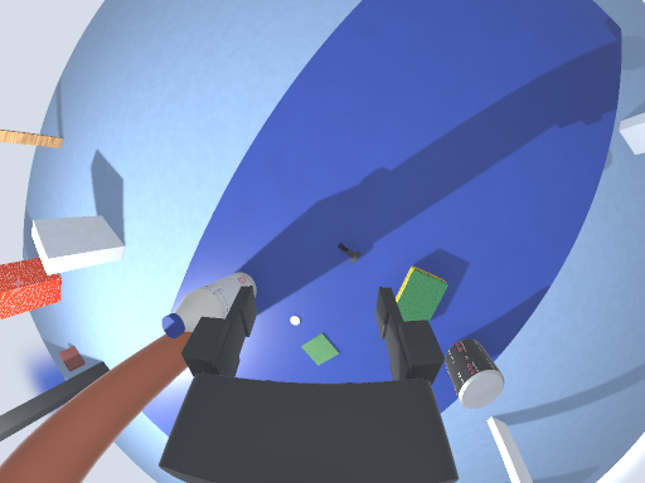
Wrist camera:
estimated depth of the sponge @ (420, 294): 0.355 metres
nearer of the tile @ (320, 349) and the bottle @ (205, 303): the bottle
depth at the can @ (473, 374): 0.280 metres
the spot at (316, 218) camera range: 0.408 metres
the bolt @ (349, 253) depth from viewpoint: 0.388 metres
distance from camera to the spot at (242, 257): 0.443 metres
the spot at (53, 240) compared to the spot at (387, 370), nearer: the spot at (387, 370)
